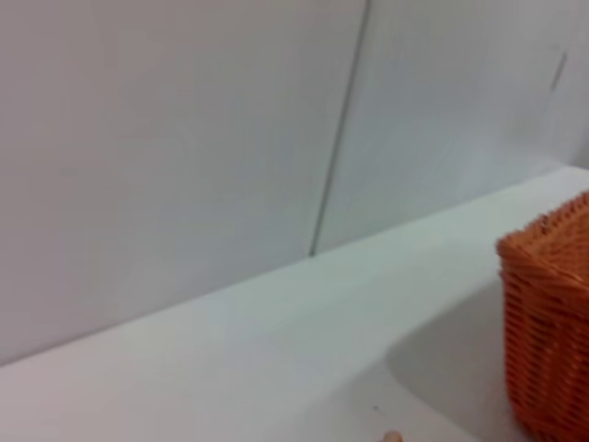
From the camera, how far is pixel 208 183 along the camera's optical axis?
35.5 centimetres

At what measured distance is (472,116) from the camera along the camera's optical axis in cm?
58.8

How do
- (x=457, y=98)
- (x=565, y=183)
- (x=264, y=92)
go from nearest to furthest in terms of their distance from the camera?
1. (x=264, y=92)
2. (x=457, y=98)
3. (x=565, y=183)

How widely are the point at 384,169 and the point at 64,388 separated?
12.57 inches

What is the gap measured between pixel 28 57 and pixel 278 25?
15.1cm

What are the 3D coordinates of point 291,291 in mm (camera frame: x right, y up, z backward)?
(2, -51, -422)

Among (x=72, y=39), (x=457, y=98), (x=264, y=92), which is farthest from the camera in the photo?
(x=457, y=98)

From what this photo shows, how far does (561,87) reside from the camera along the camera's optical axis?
747 millimetres

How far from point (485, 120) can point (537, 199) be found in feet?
0.609

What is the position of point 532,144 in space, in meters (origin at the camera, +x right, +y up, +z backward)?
(0.325, 0.106, -0.754)

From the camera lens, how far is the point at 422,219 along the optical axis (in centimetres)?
60.2

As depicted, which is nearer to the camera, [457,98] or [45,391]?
[45,391]

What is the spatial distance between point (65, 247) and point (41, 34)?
4.38 inches

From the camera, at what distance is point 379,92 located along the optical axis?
0.447 metres

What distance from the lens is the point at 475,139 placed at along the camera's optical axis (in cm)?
61.9

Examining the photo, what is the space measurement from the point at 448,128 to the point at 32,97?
0.412 meters

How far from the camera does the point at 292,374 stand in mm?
338

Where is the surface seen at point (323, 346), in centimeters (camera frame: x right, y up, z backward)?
(2.3, -8.1, -36.8)

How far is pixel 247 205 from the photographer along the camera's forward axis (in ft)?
1.285

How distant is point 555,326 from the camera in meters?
0.265

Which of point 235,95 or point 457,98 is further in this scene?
point 457,98

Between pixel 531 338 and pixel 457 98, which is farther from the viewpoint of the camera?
pixel 457 98

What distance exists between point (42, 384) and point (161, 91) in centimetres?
16.8
